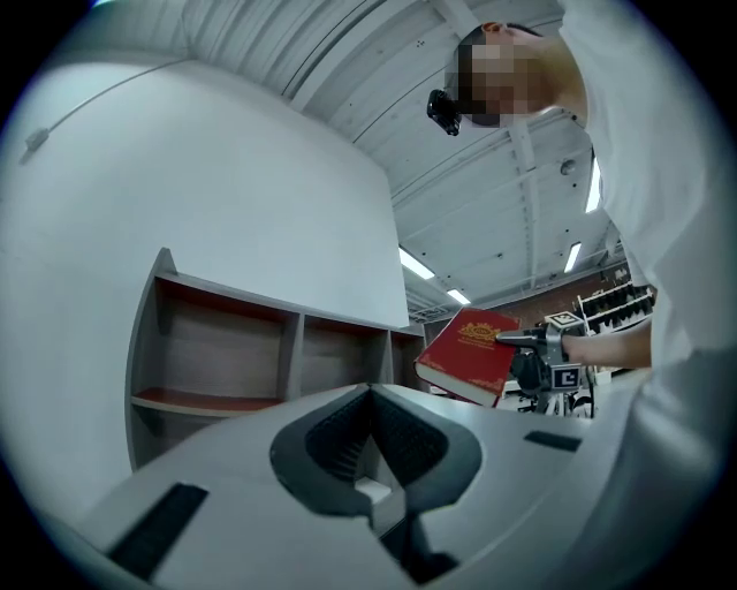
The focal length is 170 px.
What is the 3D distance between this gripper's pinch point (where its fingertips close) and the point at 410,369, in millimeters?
716

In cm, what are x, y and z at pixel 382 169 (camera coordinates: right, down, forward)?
(14.7, -127.7, 153.6)

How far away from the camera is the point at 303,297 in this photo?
0.543 m

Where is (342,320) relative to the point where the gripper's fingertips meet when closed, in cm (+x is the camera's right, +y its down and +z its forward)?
(-7.7, 1.5, 34.8)

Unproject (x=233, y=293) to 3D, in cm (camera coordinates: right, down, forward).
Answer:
(-26.4, -0.5, 28.9)

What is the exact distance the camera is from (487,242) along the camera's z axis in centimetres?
250.5

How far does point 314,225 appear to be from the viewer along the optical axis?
2.205 feet

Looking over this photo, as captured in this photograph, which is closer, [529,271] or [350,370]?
[350,370]

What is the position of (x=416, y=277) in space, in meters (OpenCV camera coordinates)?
(0.976, -0.377, 3.455)

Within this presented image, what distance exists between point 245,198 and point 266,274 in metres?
0.293

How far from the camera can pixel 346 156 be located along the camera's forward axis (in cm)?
108.5

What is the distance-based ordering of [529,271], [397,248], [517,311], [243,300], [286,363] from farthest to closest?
[517,311], [529,271], [397,248], [286,363], [243,300]

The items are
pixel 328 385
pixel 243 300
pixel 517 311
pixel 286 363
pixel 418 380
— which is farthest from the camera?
pixel 517 311

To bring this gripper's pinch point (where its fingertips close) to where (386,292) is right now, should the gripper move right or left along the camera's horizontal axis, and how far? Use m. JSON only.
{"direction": "right", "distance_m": 0.084}

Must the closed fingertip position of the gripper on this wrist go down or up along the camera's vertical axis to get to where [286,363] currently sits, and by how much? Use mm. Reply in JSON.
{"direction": "down", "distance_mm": 107}

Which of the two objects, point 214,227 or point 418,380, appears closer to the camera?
point 214,227

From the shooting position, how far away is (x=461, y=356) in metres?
0.298

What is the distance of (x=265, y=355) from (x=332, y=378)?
21.9 centimetres

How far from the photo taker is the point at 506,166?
1347 millimetres

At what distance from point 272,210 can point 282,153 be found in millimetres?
397

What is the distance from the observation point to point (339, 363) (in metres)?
0.550

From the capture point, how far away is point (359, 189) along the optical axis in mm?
1046

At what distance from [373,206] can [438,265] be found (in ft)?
8.008

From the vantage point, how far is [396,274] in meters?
1.008

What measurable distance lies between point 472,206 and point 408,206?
86.8 cm

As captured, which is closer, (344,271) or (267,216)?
(267,216)

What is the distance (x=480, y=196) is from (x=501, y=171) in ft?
1.301
